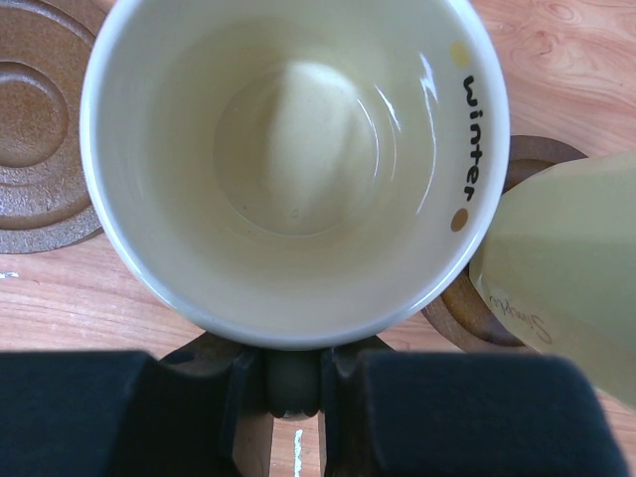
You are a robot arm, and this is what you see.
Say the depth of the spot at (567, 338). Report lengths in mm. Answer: Roughly 109 millimeters from the viewpoint.
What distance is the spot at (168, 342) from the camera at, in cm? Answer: About 17.6 centimeters from the camera.
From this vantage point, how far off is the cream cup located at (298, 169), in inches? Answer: Roughly 6.1 inches from the viewpoint.
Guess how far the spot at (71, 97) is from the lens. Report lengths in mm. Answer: 153 millimeters, roughly.
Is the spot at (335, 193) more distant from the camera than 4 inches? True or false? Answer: True
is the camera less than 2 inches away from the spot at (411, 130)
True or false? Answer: False
